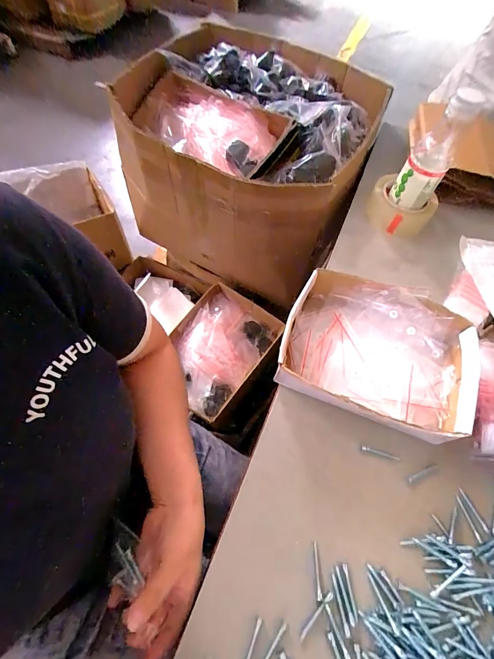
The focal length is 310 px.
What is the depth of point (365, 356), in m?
0.38
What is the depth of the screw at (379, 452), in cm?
37.9
